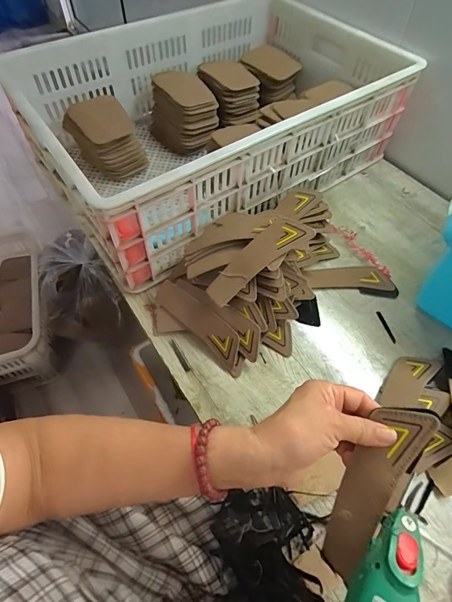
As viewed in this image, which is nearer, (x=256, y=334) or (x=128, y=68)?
(x=256, y=334)

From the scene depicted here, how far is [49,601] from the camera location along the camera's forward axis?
22.0 centimetres

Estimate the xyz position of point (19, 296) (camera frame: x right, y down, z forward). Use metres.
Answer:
(-0.625, -0.016, 1.085)

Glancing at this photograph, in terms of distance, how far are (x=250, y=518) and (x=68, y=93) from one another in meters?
0.766

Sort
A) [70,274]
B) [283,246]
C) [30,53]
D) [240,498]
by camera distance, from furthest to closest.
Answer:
[70,274]
[30,53]
[283,246]
[240,498]

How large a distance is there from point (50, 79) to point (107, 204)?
42.7cm

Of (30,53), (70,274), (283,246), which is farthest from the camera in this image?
(70,274)

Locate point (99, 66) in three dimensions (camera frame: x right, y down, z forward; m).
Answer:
(-0.241, -0.448, 0.662)

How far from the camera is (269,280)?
46.4 cm

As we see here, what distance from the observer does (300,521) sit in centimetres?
38.9

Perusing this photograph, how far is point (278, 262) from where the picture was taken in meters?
0.451

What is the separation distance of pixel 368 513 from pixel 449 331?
1.079ft

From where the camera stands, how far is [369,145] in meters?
0.686

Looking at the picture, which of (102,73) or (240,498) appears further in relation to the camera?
(102,73)

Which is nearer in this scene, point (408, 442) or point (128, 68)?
point (408, 442)

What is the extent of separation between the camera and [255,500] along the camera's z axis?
398mm

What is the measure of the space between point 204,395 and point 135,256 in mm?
210

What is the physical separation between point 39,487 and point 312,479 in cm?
27.6

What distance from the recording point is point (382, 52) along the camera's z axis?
63.1 centimetres

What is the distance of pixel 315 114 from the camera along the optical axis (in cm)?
50.5

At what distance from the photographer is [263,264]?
0.454 metres

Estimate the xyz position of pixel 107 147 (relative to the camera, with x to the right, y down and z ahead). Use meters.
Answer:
(-0.212, -0.275, 0.624)

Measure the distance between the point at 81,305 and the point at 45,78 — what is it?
51.0 centimetres
